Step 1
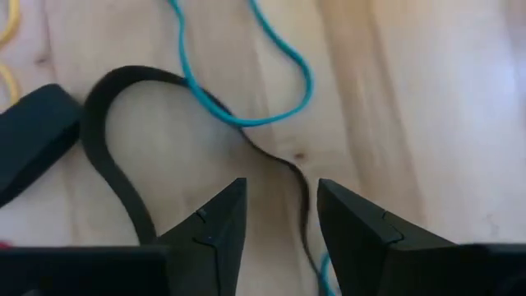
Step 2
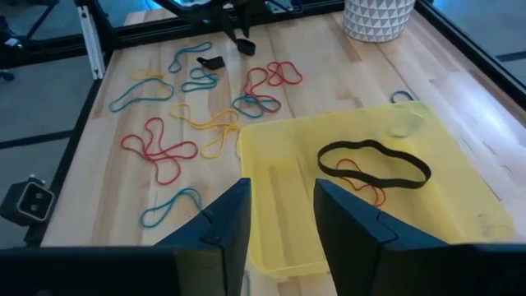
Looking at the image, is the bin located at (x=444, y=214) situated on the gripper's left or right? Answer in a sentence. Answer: Pretty sure it's right.
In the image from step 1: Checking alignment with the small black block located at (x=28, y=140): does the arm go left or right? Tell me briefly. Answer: Left, that's it.
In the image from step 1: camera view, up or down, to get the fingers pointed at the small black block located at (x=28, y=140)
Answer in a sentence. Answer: Shift up.
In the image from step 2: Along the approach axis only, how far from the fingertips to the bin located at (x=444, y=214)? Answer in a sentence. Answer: The bin located at (x=444, y=214) is 177 mm ahead.
